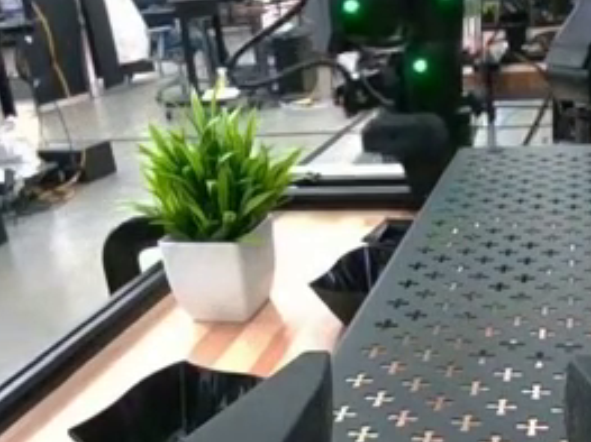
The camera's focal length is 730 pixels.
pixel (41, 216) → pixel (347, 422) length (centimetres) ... 450.2
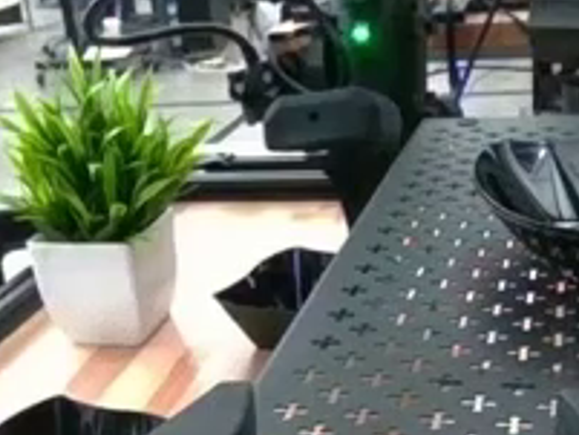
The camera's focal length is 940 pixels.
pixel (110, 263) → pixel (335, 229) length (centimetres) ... 24.6
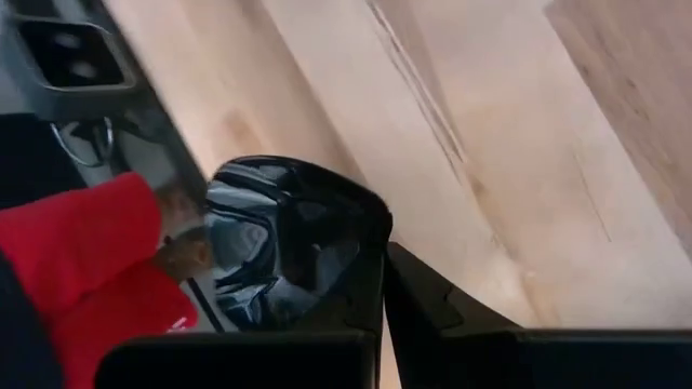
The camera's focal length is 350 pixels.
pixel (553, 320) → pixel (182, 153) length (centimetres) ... 20.9
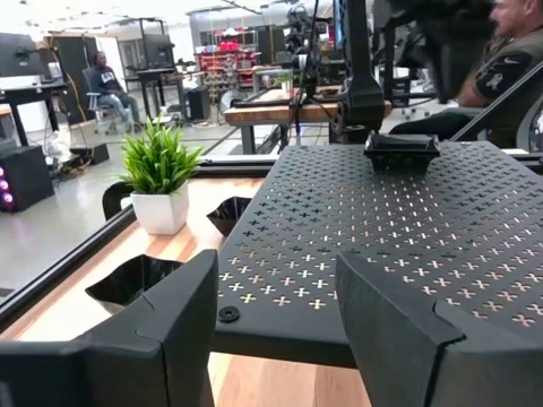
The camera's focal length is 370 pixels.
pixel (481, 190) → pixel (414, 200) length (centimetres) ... 5.9
